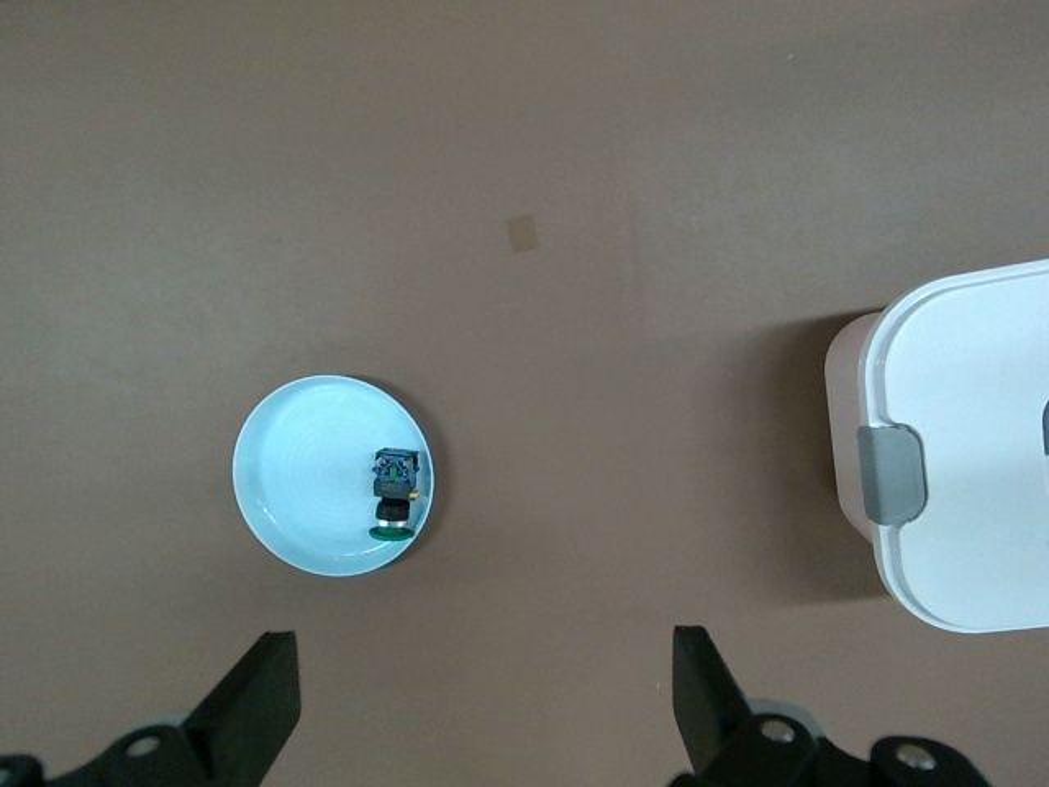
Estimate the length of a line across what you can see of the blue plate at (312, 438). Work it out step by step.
Real size ≈ 18.2 cm
Edges: (333, 376), (333, 574)
Size in the image = 574 − 376 = 198 px
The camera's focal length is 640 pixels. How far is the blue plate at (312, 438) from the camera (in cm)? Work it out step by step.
Distance from the camera = focal length × real size ÷ size in the image = 640 × 18.2 ÷ 198 = 58.8 cm
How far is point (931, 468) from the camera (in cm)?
40.0
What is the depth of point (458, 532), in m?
0.585
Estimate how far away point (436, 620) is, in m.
0.595
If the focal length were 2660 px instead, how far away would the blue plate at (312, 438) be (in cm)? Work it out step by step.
Distance from the camera = focal length × real size ÷ size in the image = 2660 × 18.2 ÷ 198 = 244.5 cm
